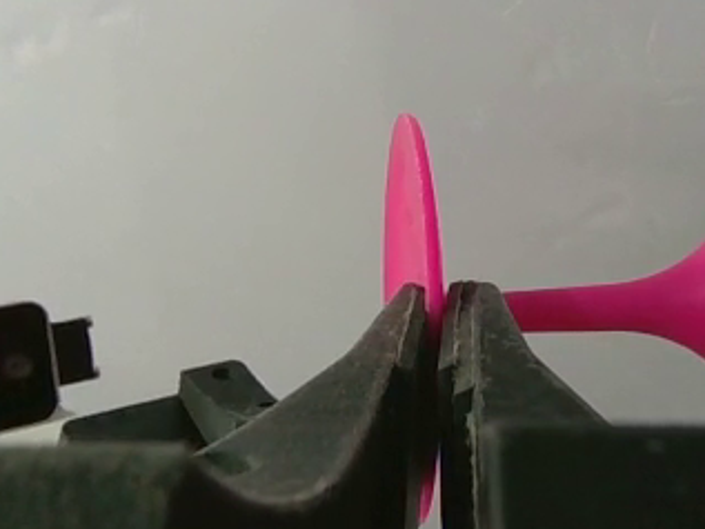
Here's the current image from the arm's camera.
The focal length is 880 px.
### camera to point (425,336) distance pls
11.9cm

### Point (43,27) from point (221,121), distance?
13.0cm

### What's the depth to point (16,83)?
62.9cm

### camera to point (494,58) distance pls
54.5cm

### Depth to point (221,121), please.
60.9cm

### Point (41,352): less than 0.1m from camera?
No

